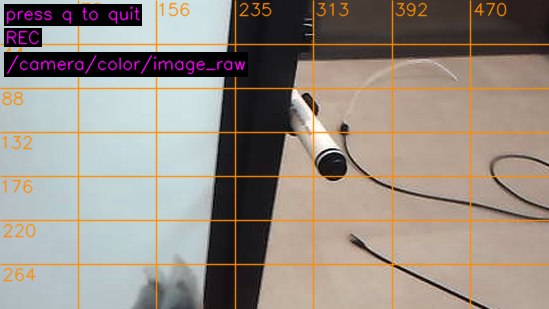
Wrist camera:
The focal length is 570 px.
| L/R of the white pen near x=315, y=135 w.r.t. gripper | right |
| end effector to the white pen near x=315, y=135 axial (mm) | 177 |
